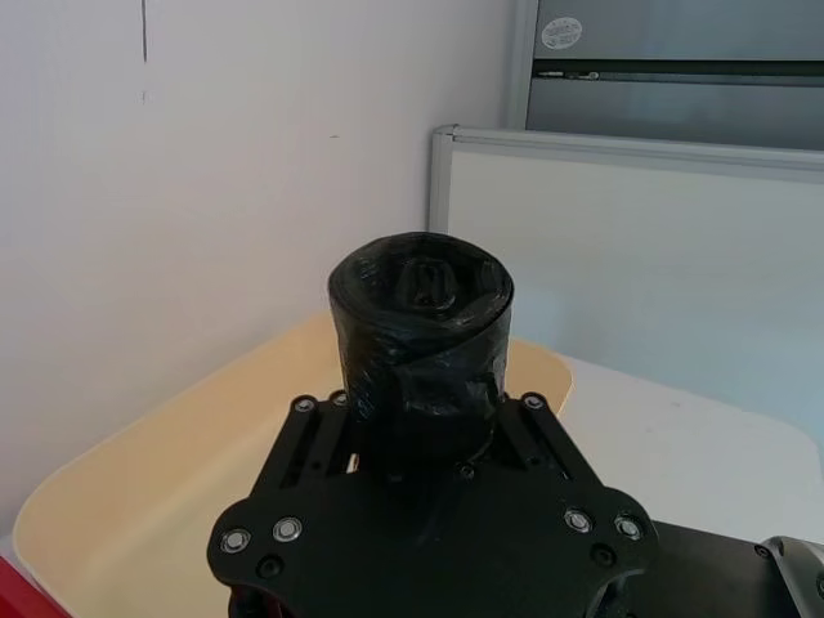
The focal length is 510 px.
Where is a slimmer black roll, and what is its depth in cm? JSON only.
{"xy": [410, 331], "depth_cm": 11.1}
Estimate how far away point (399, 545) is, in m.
0.116
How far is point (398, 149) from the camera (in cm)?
66.7
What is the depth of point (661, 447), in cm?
54.7
